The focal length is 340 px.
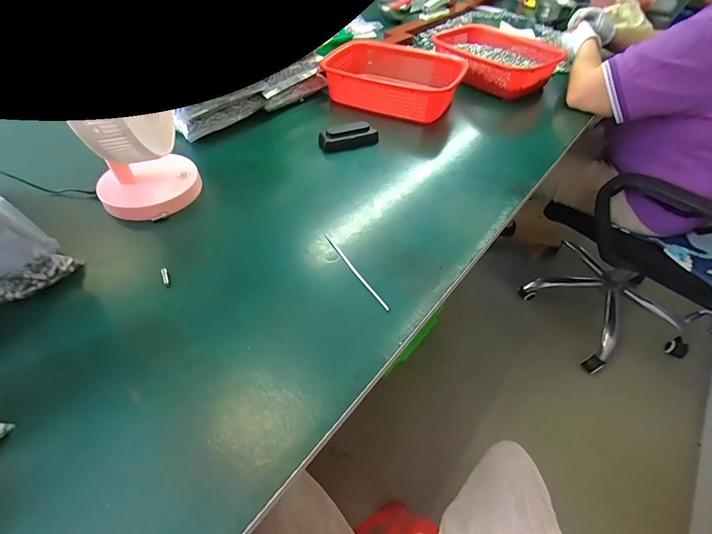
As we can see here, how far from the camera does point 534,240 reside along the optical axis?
4.576ft

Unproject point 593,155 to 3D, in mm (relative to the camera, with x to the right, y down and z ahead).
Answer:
(676, -318, 970)

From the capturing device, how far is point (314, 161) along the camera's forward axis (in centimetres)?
74.3

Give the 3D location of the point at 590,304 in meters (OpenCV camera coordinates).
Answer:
(0.849, 0.135, 1.230)

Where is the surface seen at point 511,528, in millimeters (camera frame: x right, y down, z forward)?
(202, 340, 443)

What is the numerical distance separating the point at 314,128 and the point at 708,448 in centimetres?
163.4

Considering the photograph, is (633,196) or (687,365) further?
(687,365)

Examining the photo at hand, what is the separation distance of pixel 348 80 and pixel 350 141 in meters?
0.161

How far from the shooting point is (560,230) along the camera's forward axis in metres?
1.396

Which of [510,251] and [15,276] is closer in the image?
[15,276]

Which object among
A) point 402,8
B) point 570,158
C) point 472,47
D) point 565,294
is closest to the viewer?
point 472,47

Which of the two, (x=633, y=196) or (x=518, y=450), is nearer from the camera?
(x=518, y=450)

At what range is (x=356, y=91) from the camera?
0.687m

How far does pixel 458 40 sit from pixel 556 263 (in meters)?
0.970

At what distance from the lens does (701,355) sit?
111.9cm

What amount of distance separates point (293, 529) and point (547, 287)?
47.48 inches

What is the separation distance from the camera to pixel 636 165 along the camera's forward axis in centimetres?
87.9

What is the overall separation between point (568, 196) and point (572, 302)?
47.4cm

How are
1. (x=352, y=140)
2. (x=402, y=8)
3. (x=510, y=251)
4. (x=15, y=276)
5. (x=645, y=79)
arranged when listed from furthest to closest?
1. (x=510, y=251)
2. (x=402, y=8)
3. (x=645, y=79)
4. (x=352, y=140)
5. (x=15, y=276)

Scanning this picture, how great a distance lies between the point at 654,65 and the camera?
0.640 metres

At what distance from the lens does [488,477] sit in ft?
1.780

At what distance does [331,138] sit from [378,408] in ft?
2.673

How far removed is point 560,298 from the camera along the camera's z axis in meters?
1.274
